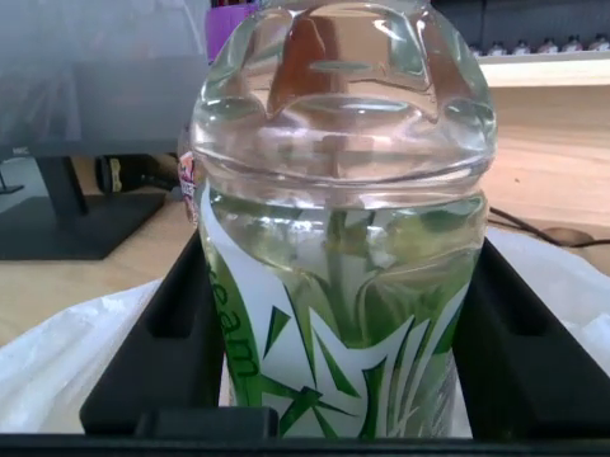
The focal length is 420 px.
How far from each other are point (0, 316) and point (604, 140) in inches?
22.69

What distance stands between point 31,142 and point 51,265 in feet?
0.45

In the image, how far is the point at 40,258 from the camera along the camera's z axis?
17.58 inches

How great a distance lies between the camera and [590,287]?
18.8cm

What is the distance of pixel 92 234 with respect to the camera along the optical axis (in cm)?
47.8

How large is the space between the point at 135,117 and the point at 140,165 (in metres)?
0.23

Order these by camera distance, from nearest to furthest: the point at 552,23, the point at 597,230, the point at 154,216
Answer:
1. the point at 597,230
2. the point at 154,216
3. the point at 552,23

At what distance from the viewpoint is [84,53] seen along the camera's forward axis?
0.42m

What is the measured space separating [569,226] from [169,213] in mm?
464

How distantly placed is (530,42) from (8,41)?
1783mm

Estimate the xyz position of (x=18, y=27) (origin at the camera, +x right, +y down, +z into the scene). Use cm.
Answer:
(-29.8, -21.0, 42.9)

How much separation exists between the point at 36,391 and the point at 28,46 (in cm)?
42.3

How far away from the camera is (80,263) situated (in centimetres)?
43.6

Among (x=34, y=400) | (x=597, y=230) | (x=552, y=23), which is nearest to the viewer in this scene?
(x=34, y=400)

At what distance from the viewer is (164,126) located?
42.6 centimetres

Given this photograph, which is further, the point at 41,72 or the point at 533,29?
the point at 533,29

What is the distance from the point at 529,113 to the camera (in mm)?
415

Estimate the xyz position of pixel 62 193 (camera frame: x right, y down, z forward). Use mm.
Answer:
(-312, -45, 534)

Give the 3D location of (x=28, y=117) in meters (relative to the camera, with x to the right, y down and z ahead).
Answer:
(-0.299, -0.120, 0.446)

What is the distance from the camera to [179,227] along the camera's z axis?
0.50 meters

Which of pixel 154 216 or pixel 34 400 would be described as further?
pixel 154 216

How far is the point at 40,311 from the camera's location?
36.2 centimetres
